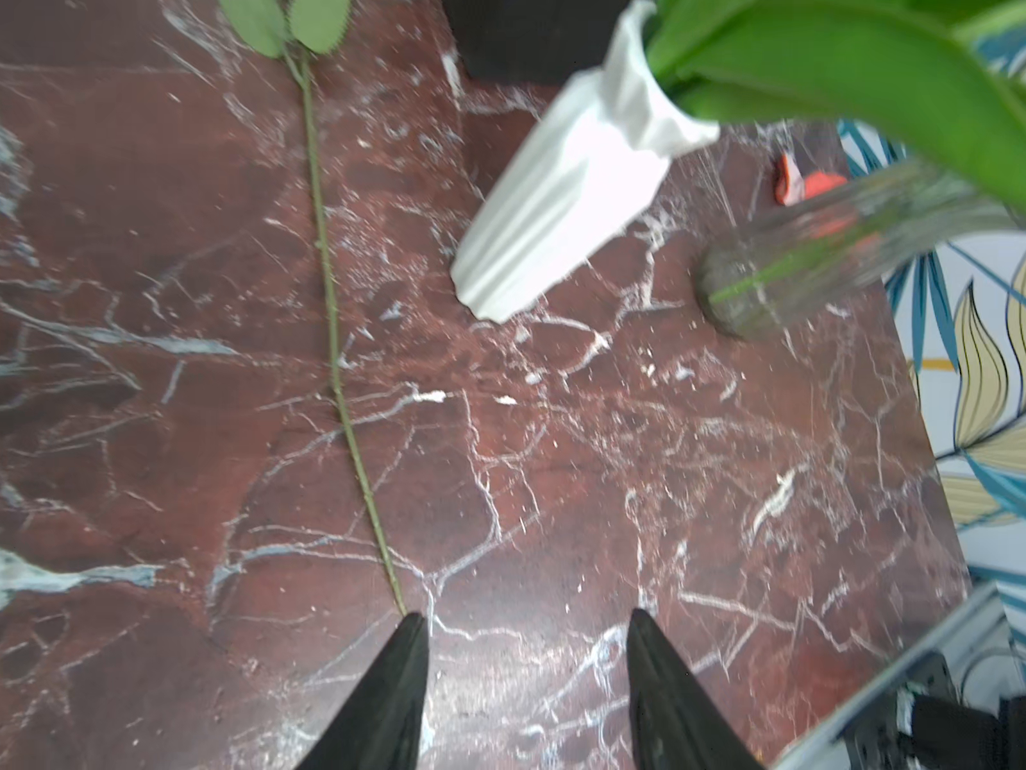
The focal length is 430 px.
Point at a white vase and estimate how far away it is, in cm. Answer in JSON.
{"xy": [580, 180], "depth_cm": 18.2}
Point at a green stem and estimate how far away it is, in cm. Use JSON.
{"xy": [302, 73], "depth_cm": 27.9}
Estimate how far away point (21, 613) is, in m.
0.178
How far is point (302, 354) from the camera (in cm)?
24.8
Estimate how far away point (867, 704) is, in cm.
41.7
